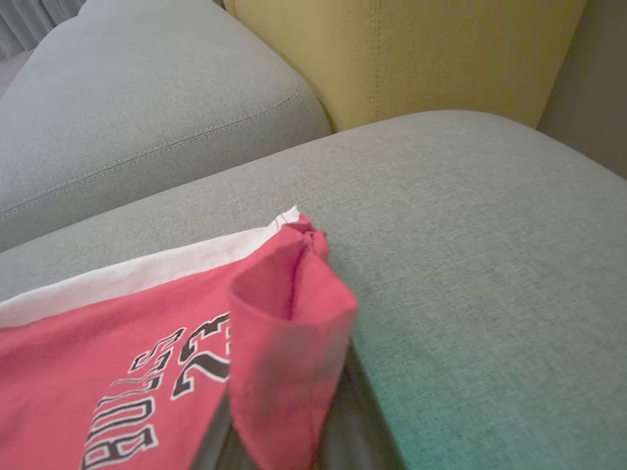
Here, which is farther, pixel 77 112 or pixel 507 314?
pixel 77 112

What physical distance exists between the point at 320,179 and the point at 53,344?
0.628 ft

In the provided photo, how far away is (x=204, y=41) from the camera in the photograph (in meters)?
0.566

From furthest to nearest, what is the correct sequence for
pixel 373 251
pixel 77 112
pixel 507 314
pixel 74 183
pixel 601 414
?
pixel 77 112 > pixel 74 183 > pixel 373 251 > pixel 507 314 > pixel 601 414

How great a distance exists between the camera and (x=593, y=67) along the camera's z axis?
0.428 m

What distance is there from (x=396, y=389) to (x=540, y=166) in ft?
0.661

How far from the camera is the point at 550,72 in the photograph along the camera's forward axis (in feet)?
1.452

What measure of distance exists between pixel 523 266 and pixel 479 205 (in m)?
0.050

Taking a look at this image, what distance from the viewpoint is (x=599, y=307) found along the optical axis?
15.3 cm

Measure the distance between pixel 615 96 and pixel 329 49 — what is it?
364 millimetres

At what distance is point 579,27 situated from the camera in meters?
0.420

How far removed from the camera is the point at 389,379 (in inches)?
5.33

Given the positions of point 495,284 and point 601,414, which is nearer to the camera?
point 601,414

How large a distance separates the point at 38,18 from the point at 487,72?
11.736 feet

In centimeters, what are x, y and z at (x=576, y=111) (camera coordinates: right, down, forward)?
(36.4, -17.1, 46.6)

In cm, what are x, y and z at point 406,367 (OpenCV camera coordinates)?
(4.1, 5.8, 13.9)

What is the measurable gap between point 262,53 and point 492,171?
42.9cm

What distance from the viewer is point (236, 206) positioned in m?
0.237

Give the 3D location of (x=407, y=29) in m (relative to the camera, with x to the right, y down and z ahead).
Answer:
(0.097, -0.213, 0.351)

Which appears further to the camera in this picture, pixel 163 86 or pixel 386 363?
pixel 163 86

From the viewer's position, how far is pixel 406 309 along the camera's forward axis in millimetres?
158

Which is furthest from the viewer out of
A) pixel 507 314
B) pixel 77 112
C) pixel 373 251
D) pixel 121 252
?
pixel 77 112

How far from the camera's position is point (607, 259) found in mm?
172
